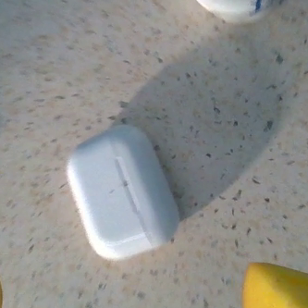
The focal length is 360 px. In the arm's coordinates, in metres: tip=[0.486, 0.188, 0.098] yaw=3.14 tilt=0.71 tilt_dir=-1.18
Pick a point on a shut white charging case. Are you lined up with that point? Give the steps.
Shut white charging case: pixel (123, 190)
Going straight down, the gripper lands at: (176, 251)
Offset right in the picture ~ -0.019 m
Offset up in the picture ~ 0.028 m
Picture right, in the arm's axes = (cos(yaw), sin(yaw)) = (cos(3.14), sin(3.14)) = (-1.000, 0.002)
Picture up, in the arm's axes = (-sin(yaw), cos(yaw)) = (-0.002, -1.000)
Move = offset right * picture right + offset up * picture up = -0.019 * (-1.000, 0.002) + 0.028 * (-0.002, -1.000) = (0.019, -0.028) m
Goal = tip + move = (0.486, 0.188) + (0.019, -0.028) = (0.505, 0.160) m
Length of the move = sqrt(0.019**2 + (-0.028)**2) = 0.034 m
Lined up (within 0.02 m)? 0.034 >= 0.02, so no
